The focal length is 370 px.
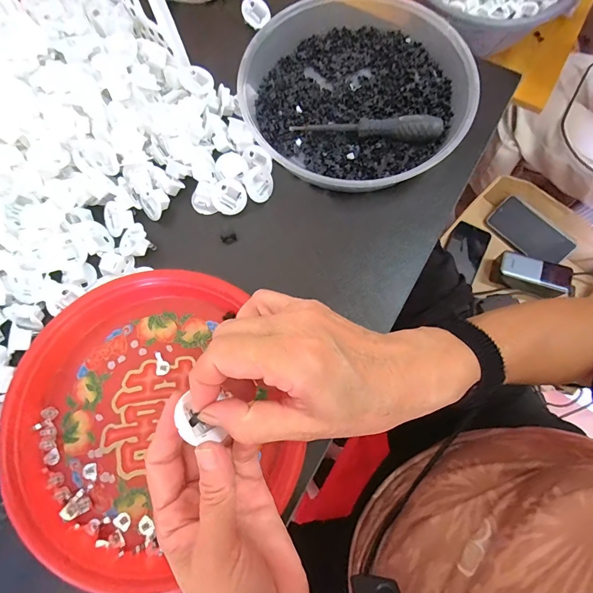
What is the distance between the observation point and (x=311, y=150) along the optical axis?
1.247ft

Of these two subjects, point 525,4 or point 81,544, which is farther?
point 525,4

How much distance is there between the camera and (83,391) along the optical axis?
1.064 feet

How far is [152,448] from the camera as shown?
8.56 inches

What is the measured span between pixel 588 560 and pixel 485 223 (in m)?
0.70

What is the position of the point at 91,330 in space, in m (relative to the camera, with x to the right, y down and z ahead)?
(-0.189, 0.031, 0.339)

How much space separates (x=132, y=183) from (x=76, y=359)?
17.3 centimetres

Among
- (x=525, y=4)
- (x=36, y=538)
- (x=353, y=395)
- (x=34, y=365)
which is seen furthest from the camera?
(x=525, y=4)

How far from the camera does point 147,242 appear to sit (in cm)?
35.4

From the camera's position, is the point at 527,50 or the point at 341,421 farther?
the point at 527,50

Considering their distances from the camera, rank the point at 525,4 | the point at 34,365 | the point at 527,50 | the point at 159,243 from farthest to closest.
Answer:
the point at 527,50 > the point at 525,4 > the point at 159,243 > the point at 34,365

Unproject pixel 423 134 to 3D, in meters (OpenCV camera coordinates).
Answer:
(0.123, -0.157, 0.357)

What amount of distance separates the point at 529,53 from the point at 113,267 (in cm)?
89.3

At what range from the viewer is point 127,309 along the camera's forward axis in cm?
34.0

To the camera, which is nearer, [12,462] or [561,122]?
[12,462]

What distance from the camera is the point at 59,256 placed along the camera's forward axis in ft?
1.14

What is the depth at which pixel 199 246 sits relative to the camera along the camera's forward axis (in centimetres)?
39.1

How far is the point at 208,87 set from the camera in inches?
15.03

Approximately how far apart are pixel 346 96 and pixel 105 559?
0.48 m

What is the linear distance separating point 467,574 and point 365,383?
0.20 metres

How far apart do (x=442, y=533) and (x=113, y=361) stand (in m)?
0.31

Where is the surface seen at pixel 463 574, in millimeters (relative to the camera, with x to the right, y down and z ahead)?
(121, 202, 268)

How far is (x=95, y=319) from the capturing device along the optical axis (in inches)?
13.28
